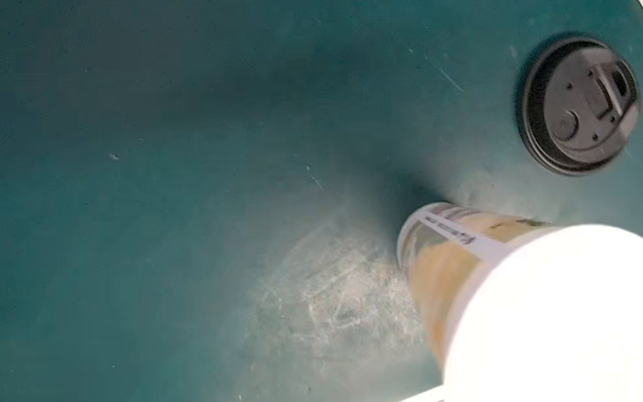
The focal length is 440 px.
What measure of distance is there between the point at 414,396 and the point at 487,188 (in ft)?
0.497

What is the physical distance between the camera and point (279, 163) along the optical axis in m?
0.287

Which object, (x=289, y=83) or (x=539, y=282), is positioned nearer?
(x=539, y=282)

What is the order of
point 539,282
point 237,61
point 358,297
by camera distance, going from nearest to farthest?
point 539,282, point 237,61, point 358,297

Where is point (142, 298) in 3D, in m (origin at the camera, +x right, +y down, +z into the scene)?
(-0.106, 0.056, 0.300)

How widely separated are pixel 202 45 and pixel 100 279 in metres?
0.145

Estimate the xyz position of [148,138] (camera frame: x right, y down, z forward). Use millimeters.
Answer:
(-98, -35, 284)

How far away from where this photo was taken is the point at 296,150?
28.6 cm

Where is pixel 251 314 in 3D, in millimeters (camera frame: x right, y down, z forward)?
(-42, 69, 303)

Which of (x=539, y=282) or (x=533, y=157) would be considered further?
(x=533, y=157)

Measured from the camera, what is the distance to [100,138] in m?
0.284

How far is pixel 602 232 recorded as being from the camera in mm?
123

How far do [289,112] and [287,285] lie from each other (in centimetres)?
10.6

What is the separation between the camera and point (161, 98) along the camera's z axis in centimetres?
28.0

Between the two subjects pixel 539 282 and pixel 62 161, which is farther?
pixel 62 161

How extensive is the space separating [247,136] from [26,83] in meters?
0.118

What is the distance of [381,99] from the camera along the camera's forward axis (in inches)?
11.06

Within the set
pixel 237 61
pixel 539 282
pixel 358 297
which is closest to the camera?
pixel 539 282

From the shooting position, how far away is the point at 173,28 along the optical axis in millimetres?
274

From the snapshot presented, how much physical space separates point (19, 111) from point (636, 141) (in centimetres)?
39.8

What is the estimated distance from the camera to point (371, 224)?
11.60 inches

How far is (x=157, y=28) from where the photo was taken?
0.273m

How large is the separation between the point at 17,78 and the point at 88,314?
0.435 ft
